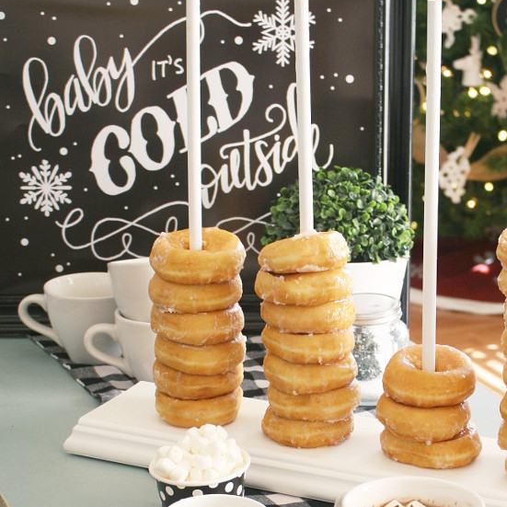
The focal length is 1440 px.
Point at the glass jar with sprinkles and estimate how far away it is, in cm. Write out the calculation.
Location: (376, 340)
Edge pixels: (369, 404), (381, 294)
Apparent size = √((381 - 369)² + (404 - 294)²) = 111 px
Actual size ≈ 11.0 cm
Depth = focal length · actual size / apparent size = 1440 · 11.0 / 111 = 142.7 cm
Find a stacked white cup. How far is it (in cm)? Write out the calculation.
Location: (128, 320)
Edge pixels: (125, 373), (131, 259)
Apparent size = √((131 - 125)² + (373 - 259)²) = 114 px
Actual size ≈ 11.7 cm
Depth = focal length · actual size / apparent size = 1440 · 11.7 / 114 = 147.8 cm
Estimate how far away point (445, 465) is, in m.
1.19
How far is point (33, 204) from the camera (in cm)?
166.4
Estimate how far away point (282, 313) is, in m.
1.22
